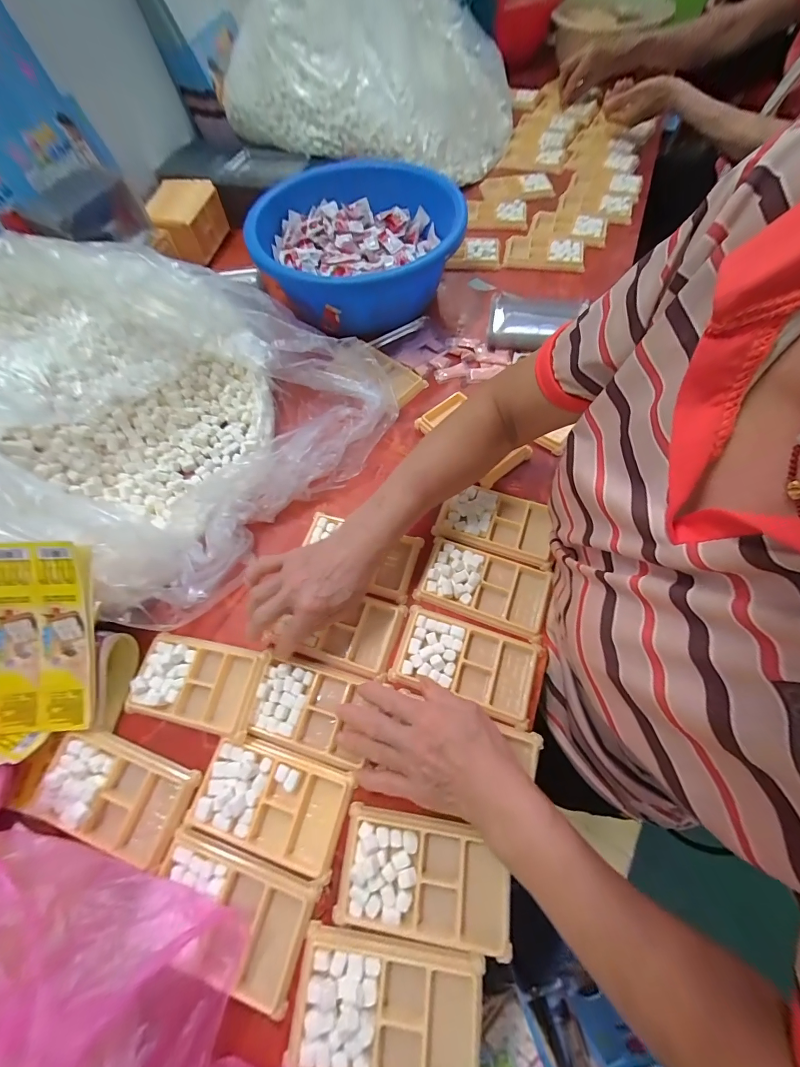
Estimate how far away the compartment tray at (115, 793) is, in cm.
33.9
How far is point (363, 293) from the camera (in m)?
0.538
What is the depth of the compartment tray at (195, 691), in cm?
37.2
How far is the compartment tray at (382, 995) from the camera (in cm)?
27.3
